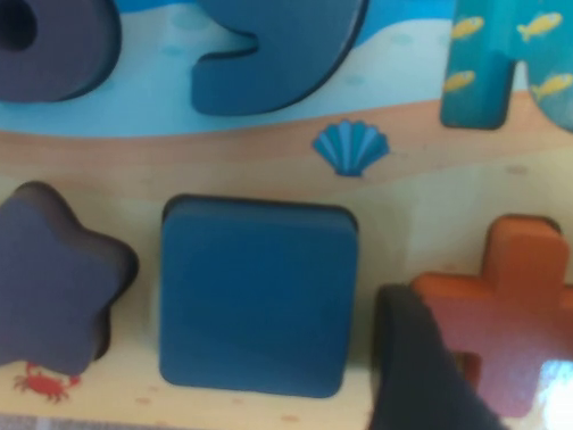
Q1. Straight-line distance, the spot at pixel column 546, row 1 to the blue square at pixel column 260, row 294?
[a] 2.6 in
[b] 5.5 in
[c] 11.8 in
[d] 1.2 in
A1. a

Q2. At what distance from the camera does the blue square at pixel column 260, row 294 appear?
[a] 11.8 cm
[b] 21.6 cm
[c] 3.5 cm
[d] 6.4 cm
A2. a

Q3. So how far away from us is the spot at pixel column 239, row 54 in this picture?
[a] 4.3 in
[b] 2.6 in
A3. a

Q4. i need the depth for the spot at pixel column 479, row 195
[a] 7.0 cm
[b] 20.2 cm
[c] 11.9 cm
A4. c

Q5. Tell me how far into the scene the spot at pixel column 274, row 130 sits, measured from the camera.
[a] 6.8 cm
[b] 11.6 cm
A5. b

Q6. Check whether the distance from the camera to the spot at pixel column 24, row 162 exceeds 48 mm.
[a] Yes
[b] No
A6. a

